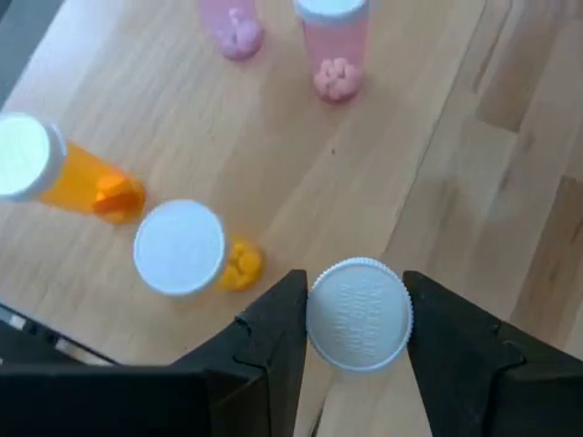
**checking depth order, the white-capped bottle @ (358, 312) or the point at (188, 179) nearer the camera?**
the white-capped bottle @ (358, 312)

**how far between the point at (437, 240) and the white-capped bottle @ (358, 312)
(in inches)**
around 9.1 in

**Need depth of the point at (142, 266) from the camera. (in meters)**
around 0.113 m

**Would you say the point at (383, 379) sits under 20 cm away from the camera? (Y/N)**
N

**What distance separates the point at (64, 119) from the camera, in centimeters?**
around 19.7 cm

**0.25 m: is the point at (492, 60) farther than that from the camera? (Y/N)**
Y

